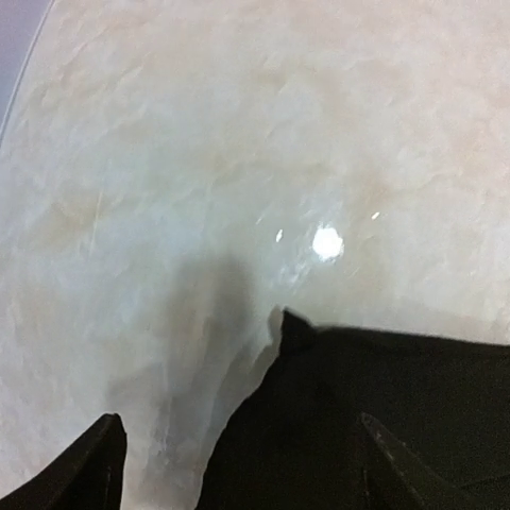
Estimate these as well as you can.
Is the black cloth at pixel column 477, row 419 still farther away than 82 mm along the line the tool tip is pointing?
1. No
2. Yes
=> 1
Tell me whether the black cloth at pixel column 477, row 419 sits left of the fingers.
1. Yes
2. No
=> 2
